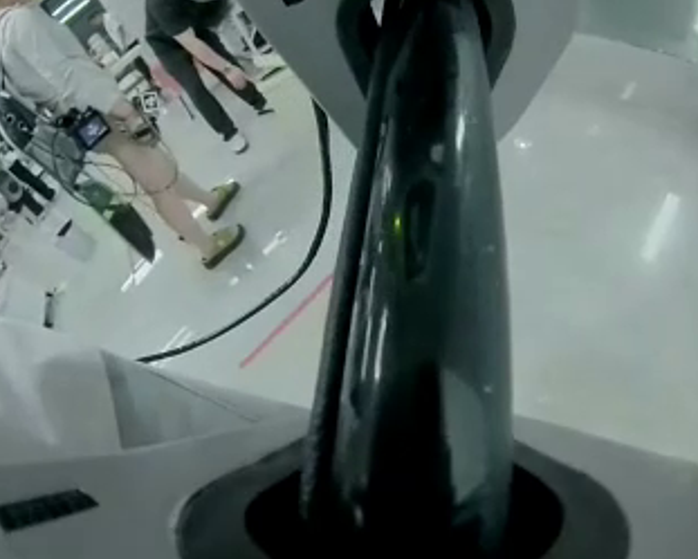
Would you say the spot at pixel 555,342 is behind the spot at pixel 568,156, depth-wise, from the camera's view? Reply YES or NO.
NO
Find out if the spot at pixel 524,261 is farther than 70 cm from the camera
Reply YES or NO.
YES
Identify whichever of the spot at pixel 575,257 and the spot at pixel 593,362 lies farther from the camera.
The spot at pixel 575,257
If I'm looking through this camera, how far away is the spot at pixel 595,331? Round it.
82 cm
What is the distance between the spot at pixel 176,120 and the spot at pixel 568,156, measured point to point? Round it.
359 cm
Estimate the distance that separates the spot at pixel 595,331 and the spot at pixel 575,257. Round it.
25 cm
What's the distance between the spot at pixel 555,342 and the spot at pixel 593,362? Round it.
12 cm
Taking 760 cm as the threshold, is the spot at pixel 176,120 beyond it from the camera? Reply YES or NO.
NO
